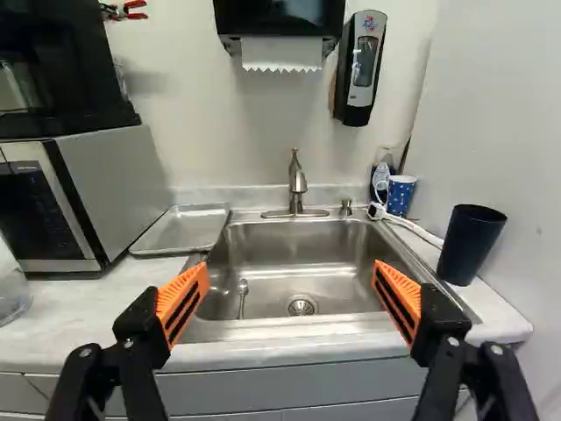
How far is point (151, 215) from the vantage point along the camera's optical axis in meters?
0.709

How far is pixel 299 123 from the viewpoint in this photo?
0.768 metres

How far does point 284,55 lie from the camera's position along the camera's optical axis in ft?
1.713

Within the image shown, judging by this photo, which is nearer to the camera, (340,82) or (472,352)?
(472,352)

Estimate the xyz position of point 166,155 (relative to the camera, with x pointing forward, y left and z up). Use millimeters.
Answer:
(778, 457, 236)

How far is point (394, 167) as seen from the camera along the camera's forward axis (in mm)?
799

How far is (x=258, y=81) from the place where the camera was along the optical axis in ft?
2.289

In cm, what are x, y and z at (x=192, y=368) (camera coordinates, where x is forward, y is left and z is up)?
(35.2, 16.3, -25.4)

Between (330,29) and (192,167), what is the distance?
2.046 feet

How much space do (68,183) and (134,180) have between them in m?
0.211

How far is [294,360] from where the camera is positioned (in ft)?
1.181

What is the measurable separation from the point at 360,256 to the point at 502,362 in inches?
28.47

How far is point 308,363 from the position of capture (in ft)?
1.196

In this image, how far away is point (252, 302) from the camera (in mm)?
703

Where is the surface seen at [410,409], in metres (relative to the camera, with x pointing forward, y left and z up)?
(0.476, -0.284, -0.443)

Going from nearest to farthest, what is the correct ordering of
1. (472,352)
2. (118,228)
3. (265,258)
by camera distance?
(472,352)
(118,228)
(265,258)

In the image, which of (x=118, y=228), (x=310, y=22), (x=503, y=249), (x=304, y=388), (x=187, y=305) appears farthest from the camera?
(x=118, y=228)

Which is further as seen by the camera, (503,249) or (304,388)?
(503,249)

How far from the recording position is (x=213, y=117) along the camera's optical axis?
2.420ft

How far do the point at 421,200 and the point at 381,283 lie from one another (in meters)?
0.668

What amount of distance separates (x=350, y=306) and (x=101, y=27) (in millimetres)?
1032

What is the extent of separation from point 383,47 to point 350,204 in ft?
1.623

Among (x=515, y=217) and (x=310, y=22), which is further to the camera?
(x=310, y=22)
